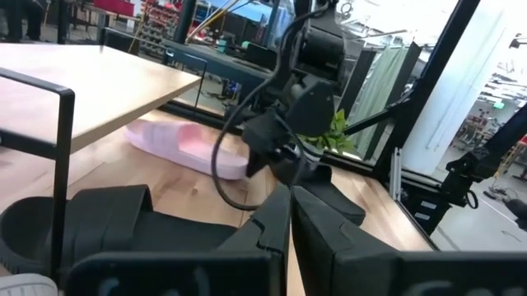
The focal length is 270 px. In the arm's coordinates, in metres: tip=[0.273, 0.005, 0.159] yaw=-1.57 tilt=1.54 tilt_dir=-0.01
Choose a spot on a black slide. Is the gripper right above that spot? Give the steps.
Black slide: at (114, 223)
Spot straight below the gripper: (259, 268)
Offset right in the image ≈ -0.115 m
Offset up in the image ≈ 0.114 m
Image right, in the arm's axes = (cos(yaw), sin(yaw)) = (cos(-1.57), sin(-1.57)) = (0.001, -1.000)
Image up, in the arm's axes = (-sin(yaw), cos(yaw)) = (1.000, 0.001)
Move = offset right × image right + offset up × image up = -0.115 × (0.001, -1.000) + 0.114 × (1.000, 0.001) = (0.114, 0.115) m
Goal = tip + move = (0.273, 0.005) + (0.114, 0.115) = (0.387, 0.120) m
Distance to move = √(0.114² + 0.115²) = 0.162 m
Lined up (within 0.02 m)? 0.162 ≥ 0.02, so no
